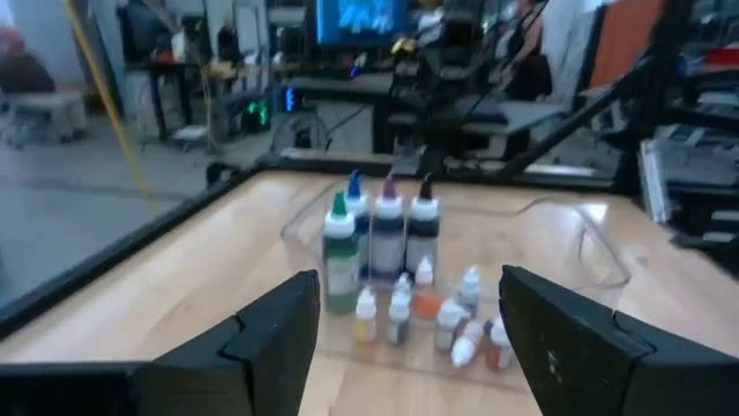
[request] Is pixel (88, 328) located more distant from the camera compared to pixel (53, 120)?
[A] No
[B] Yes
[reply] A
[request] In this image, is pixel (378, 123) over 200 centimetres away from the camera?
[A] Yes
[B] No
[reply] B
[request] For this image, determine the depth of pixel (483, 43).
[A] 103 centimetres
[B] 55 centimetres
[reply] B
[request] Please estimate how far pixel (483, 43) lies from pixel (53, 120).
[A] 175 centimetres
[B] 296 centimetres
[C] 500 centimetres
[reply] C
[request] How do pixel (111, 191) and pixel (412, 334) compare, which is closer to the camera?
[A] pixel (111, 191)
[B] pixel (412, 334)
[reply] B
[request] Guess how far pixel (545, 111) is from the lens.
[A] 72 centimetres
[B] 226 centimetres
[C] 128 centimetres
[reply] C
